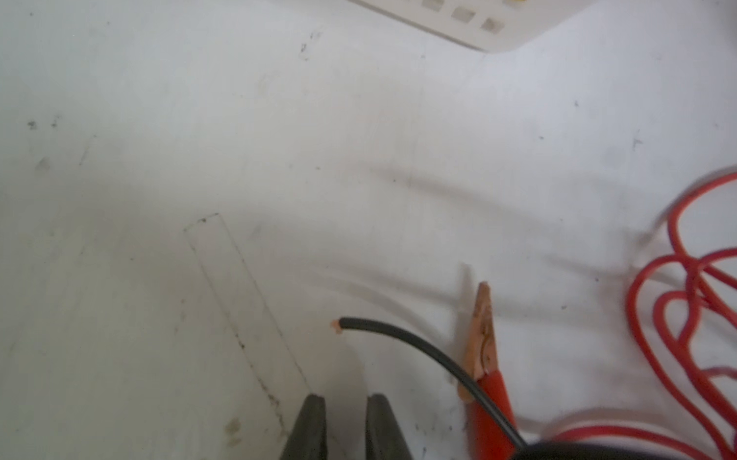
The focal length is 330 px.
Is the point at x=636, y=37 or is the point at x=505, y=415 the farther one from the camera? Answer: point at x=636, y=37
More than 22 centimetres between the camera and the point at x=249, y=253? Answer: No
Camera distance of the point at x=198, y=204 (cm)? Answer: 10.3
Find the depth of the point at x=592, y=335. Report lengths in cm. Answer: 12.0
Depth reading at the point at x=417, y=43 (cm)? Answer: 12.8
